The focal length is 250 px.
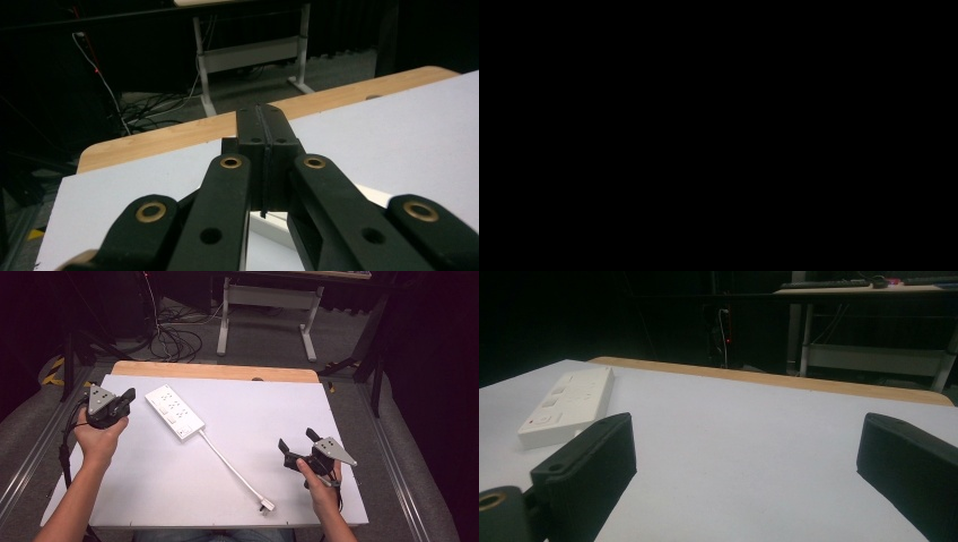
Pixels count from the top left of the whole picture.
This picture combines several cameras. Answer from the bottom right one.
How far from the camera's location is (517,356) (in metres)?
0.905

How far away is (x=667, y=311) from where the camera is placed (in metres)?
1.537

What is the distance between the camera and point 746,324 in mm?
2076

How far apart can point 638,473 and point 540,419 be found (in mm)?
167

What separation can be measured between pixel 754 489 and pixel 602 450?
176mm

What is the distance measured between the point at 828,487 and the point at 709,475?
108mm

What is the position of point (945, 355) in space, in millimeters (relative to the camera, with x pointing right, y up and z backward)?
(1195, 270, -1285)

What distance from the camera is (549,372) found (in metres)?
0.553

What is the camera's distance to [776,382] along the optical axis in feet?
1.549

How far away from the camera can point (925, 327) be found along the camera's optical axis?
1575 mm

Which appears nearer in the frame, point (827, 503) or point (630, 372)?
point (827, 503)

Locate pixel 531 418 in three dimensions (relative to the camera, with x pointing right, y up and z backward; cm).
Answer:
(-24.0, -1.6, -31.3)

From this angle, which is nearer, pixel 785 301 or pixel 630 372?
pixel 630 372

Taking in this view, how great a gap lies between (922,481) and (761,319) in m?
2.045

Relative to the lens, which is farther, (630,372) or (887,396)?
(630,372)

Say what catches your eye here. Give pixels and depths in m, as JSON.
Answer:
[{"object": "power strip", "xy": [569, 406], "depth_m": 0.338}]

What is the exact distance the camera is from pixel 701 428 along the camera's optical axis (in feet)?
1.027

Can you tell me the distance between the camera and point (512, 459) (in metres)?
0.281
